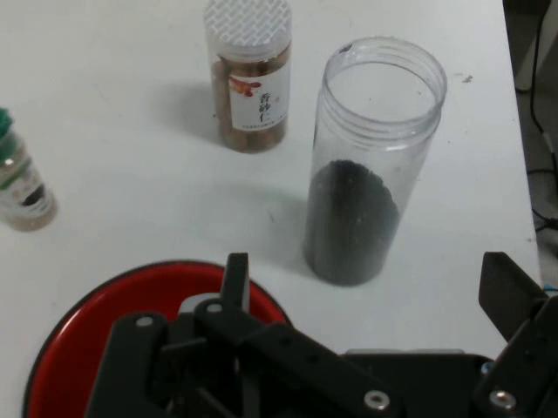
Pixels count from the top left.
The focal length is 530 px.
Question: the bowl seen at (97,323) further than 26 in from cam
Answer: no

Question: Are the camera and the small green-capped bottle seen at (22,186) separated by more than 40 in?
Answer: no

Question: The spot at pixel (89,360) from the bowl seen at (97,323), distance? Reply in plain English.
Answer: The direct distance between the spot at pixel (89,360) and the bowl seen at (97,323) works out to 0.9 in.

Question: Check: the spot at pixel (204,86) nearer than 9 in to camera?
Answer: no

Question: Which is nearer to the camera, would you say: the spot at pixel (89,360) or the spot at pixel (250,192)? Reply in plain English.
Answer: Depth-wise, of the spot at pixel (89,360) and the spot at pixel (250,192), the nearer is the spot at pixel (89,360).

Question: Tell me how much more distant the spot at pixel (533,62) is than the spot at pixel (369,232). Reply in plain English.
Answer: The spot at pixel (533,62) sits deeper in the scene than the spot at pixel (369,232), by 31.9 in.

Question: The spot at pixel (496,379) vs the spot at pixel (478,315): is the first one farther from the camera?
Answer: no

